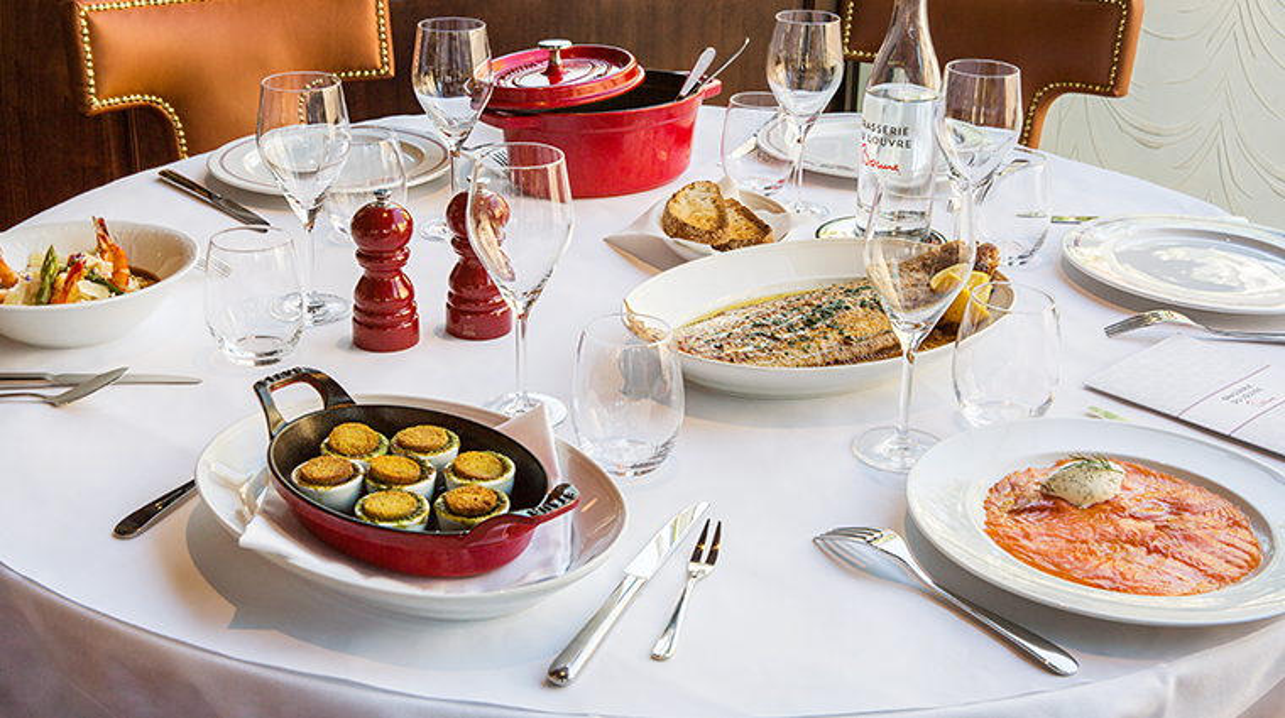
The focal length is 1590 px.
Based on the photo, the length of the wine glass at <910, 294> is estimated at 210 mm.
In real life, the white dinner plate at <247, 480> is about 274 mm long.
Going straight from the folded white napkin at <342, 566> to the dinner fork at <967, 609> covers 394 mm.
